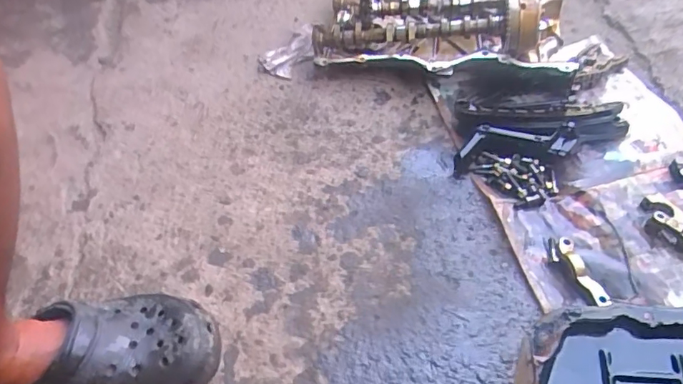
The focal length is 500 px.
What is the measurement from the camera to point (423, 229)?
628mm

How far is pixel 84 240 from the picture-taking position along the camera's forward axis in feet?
2.090

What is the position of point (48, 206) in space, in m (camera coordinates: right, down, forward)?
(-0.390, 0.019, 0.671)

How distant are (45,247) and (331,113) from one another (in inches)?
16.75

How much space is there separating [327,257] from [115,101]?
1.529 feet

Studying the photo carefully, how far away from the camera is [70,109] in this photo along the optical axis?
79.4cm

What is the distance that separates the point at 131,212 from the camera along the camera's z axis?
26.05 inches

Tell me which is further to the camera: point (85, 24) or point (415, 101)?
point (85, 24)

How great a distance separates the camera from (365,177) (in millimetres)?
681

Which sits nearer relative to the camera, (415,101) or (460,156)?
(460,156)

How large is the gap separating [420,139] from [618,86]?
1.023 feet

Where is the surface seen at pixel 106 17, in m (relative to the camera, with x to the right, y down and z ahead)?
(-0.457, -0.340, 0.975)

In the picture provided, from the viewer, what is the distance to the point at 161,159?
71.6 centimetres

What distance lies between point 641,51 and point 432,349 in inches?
23.13

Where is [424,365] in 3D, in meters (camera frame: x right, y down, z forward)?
(0.087, 0.181, 0.521)

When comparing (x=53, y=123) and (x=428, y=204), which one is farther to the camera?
(x=53, y=123)

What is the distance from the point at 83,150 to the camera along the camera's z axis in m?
0.742

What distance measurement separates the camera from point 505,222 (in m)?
0.624

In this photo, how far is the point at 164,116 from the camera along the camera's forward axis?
2.517ft

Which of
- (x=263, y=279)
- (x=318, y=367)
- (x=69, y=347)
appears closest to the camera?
(x=69, y=347)

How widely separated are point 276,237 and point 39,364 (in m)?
0.272

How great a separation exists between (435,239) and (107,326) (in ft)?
1.235

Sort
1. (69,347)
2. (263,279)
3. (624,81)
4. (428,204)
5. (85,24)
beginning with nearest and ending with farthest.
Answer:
(69,347) < (263,279) < (428,204) < (624,81) < (85,24)
